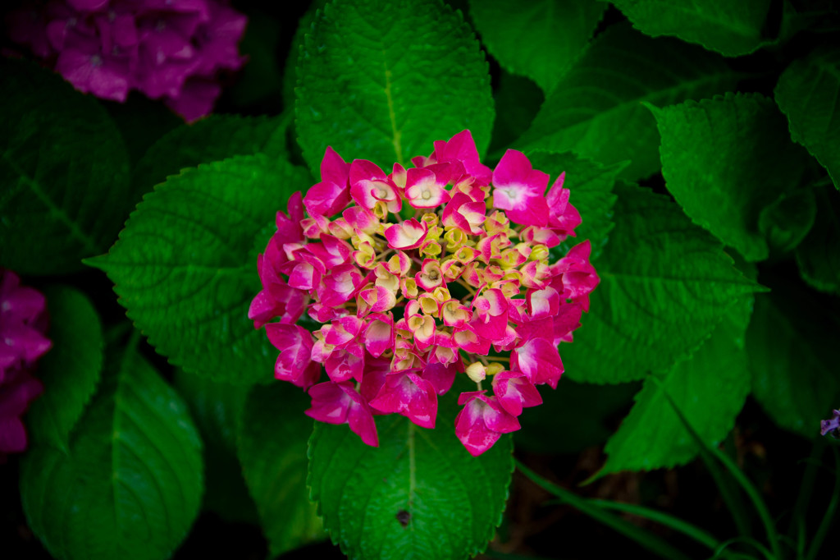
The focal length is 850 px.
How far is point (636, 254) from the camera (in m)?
0.317
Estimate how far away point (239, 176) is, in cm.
30.4
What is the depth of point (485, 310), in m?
0.255
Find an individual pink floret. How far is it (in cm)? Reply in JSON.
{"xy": [520, 190], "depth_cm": 27.7}
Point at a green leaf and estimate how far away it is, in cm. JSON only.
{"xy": [620, 97], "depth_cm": 33.6}
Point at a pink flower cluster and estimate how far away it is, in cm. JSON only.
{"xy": [425, 289], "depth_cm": 26.2}
